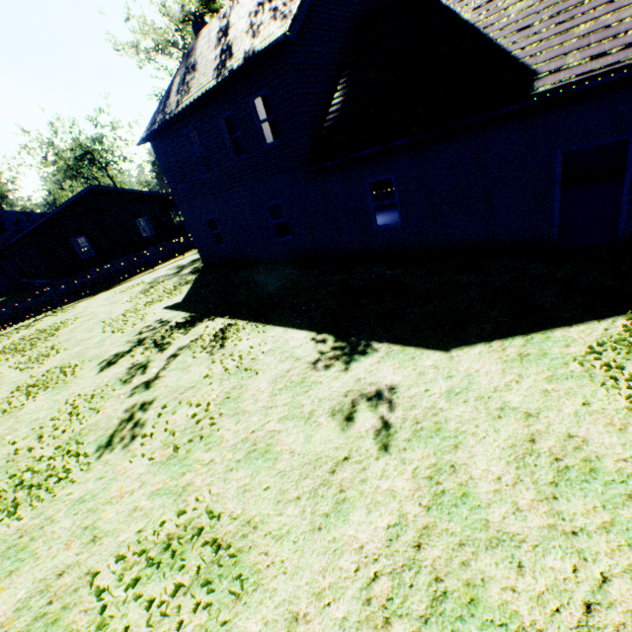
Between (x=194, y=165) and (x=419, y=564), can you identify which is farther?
(x=194, y=165)

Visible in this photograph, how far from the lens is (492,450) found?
360cm

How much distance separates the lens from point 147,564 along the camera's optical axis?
3.47 meters

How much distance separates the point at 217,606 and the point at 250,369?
13.0ft

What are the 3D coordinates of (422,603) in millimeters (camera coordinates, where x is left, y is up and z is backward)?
(-871, -2363, -2594)

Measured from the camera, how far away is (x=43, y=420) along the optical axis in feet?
23.5

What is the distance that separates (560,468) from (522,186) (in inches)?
273

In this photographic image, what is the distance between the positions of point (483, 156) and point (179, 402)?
356 inches

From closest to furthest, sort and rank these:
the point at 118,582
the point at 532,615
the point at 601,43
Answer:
the point at 532,615
the point at 118,582
the point at 601,43

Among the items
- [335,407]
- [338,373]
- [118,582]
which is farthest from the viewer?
[338,373]

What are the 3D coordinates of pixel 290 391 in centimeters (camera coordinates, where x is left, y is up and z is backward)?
(45, -134, -561)

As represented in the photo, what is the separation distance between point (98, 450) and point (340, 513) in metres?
4.68

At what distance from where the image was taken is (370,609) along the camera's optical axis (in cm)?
265

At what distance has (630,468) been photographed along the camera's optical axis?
10.0 feet

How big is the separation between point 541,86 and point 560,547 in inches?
321

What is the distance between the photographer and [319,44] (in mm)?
10695

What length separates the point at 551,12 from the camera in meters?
7.08

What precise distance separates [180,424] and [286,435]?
2227 mm

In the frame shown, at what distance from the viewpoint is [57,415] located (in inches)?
284

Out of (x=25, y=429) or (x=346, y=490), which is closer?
(x=346, y=490)

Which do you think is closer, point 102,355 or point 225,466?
point 225,466

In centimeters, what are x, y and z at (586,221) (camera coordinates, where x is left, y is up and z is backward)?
(-753, 263, -881)

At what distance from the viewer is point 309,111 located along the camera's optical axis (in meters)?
10.6
